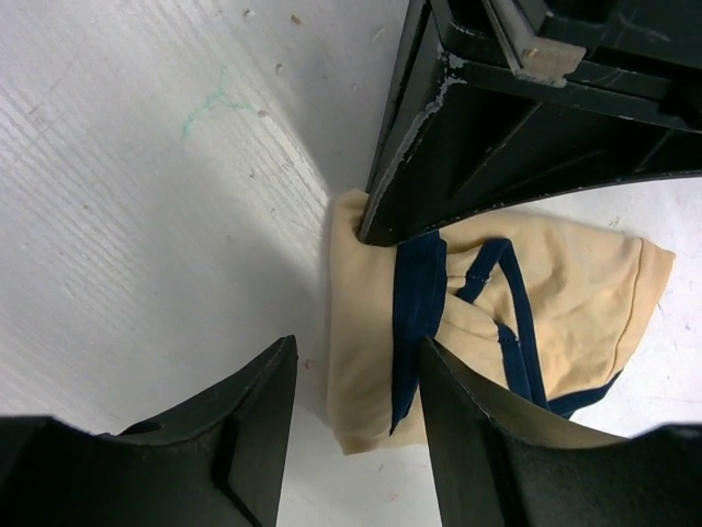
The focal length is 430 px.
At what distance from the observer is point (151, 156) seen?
0.134m

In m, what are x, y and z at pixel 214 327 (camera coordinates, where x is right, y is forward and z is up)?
(-0.052, 0.154, -0.020)

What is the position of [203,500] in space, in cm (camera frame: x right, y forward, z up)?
(-2.5, 6.9, -3.7)

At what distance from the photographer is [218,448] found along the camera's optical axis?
75 millimetres

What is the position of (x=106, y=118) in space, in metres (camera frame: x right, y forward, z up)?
(-0.076, 0.128, 0.046)

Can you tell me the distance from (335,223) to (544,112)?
3.04 inches

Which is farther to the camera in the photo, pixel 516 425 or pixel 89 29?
pixel 89 29

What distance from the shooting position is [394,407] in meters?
0.151

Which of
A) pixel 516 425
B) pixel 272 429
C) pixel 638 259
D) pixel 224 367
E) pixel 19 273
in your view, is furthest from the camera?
pixel 638 259

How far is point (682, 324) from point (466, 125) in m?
0.224

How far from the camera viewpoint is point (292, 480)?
0.181m

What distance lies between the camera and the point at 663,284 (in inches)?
7.91

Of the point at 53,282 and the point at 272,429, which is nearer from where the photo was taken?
the point at 272,429

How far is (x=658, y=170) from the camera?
109 millimetres

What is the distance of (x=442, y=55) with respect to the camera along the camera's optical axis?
0.080 meters

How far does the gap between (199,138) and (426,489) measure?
0.184 meters

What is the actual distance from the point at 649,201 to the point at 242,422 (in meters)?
0.222

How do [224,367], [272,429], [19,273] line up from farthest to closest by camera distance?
[224,367], [19,273], [272,429]

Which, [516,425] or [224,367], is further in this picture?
[224,367]

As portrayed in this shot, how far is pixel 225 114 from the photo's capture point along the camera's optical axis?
0.454ft

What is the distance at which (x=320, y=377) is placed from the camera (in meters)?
0.173

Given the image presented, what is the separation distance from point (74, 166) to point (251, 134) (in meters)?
0.054

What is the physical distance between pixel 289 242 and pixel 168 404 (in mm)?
73
